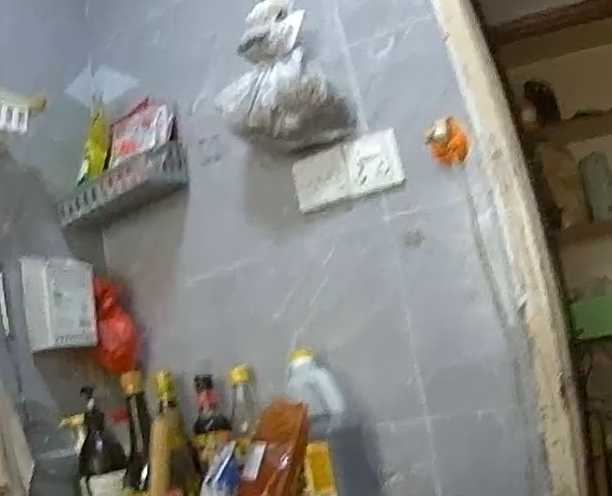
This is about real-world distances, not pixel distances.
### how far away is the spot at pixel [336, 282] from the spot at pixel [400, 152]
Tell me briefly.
Somewhere around 22.0 cm.

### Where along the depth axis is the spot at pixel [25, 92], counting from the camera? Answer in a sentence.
The camera is 104.3 cm from the spot at pixel [25, 92].

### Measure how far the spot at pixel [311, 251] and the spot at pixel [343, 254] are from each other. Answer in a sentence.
I get 5.4 cm.

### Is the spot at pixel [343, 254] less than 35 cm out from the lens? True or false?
false

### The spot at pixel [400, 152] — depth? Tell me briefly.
Maybe 84.3 cm.

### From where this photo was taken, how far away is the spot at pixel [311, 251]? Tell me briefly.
Roughly 89.7 cm.

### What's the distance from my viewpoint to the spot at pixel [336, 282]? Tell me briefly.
Looks like 87.2 cm.

